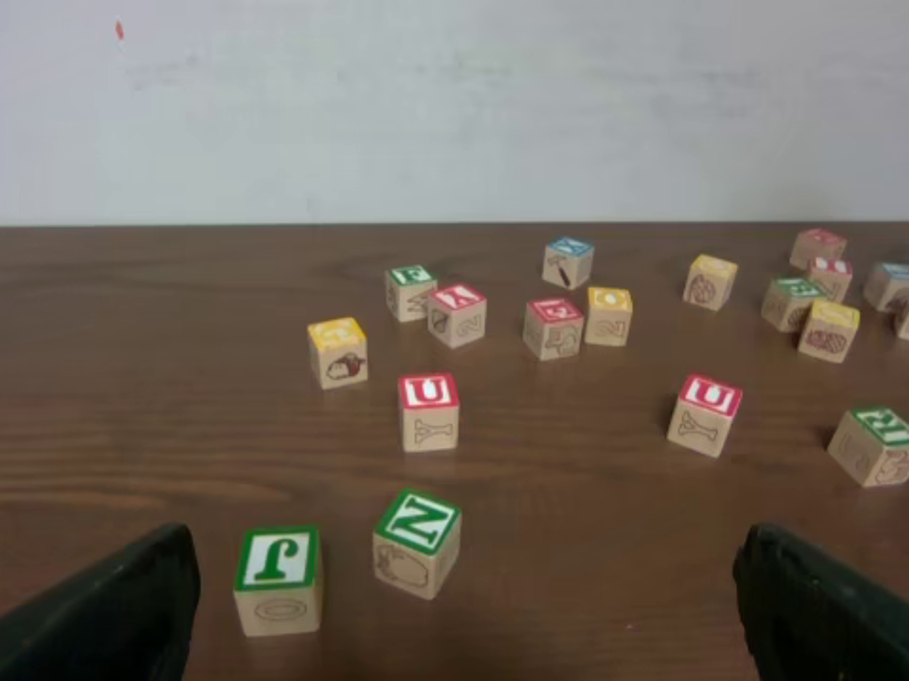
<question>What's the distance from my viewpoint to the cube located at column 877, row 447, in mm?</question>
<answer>317 mm.</answer>
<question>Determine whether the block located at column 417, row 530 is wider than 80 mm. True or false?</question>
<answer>false</answer>
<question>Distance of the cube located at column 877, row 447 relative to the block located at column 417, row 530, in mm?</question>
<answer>Around 244 mm.</answer>
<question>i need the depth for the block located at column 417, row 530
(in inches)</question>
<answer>The camera is 10.1 in from the block located at column 417, row 530.</answer>
